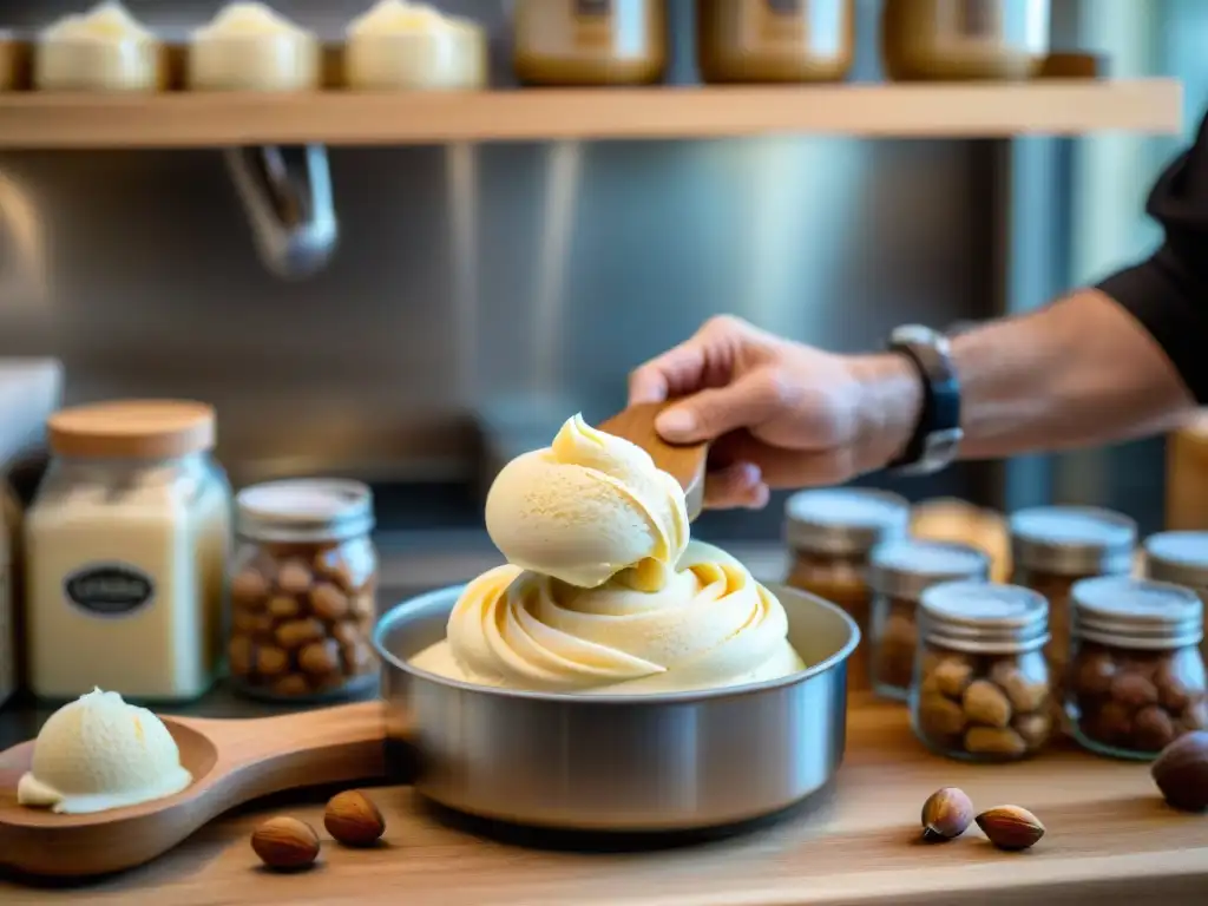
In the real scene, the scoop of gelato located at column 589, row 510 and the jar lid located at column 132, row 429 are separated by 0.3 meters, point to point.
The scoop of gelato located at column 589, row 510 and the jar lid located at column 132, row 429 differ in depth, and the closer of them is the scoop of gelato.
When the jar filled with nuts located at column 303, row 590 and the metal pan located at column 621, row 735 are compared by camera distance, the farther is the jar filled with nuts.
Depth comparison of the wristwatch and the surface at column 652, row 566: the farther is the wristwatch.
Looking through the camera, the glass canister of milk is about 1.2 meters away.
